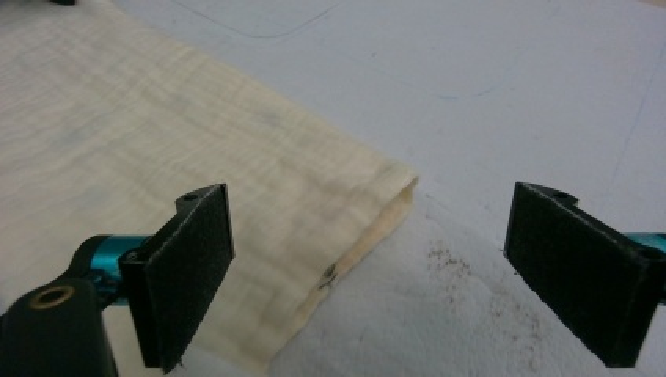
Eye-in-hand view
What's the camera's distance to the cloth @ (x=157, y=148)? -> 173 mm
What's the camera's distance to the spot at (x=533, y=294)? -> 130 mm
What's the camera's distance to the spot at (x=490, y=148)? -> 173 mm
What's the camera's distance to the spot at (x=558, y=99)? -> 195 mm
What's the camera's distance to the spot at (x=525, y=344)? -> 119 mm
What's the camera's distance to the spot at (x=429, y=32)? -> 235 mm
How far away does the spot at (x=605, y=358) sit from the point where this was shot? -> 65 mm
